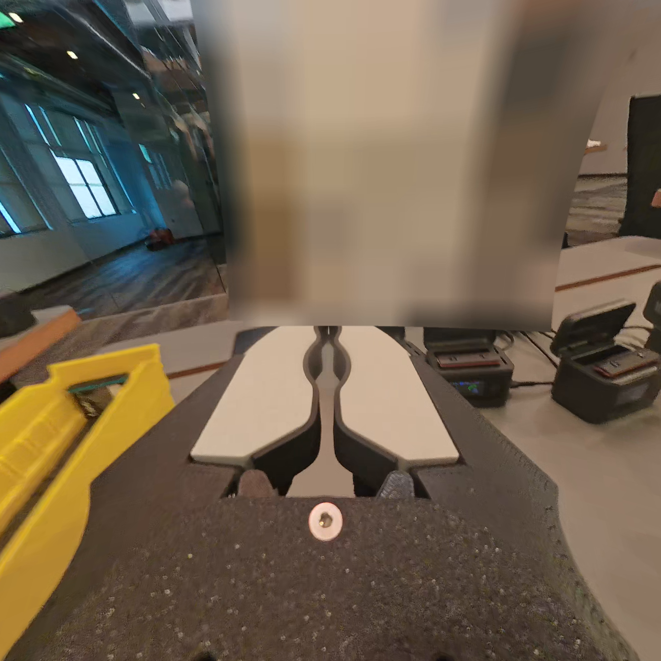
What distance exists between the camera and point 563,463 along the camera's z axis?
228mm

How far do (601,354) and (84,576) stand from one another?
37.7cm

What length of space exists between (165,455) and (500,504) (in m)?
0.072

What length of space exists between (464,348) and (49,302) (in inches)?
190.77

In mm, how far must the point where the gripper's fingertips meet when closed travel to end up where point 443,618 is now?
117

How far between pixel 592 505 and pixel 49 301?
5.011 metres

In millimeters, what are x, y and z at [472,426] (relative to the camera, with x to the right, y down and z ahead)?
(37, 25, 72)

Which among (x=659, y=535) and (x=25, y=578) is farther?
(x=659, y=535)

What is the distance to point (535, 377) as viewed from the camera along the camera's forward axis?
315 mm

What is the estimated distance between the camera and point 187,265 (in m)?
4.190

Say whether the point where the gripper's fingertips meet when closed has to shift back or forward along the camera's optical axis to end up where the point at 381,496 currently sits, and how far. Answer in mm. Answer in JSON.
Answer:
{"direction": "back", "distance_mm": 88}

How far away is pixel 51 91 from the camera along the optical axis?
4.256m

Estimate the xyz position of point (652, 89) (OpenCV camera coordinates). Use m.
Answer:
(5.611, -4.200, 4.837)

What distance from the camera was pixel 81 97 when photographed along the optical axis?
457.9 cm

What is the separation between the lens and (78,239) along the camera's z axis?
492.9cm

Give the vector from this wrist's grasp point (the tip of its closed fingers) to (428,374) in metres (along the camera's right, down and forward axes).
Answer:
(0.032, 0.023, -0.056)

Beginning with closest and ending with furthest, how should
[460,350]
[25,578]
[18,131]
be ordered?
1. [25,578]
2. [460,350]
3. [18,131]

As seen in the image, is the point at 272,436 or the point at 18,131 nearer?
the point at 272,436

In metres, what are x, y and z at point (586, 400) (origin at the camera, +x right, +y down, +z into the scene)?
(0.232, 0.063, 0.251)

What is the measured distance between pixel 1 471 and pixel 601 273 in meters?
0.847

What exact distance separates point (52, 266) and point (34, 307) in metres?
1.633

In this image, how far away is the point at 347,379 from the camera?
0.086 m

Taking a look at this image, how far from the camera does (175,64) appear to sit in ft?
11.496

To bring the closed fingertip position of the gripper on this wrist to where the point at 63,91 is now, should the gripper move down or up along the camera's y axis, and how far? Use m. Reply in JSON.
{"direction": "up", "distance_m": 3.721}

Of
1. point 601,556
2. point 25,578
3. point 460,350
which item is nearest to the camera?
point 25,578

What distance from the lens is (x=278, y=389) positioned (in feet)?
0.267
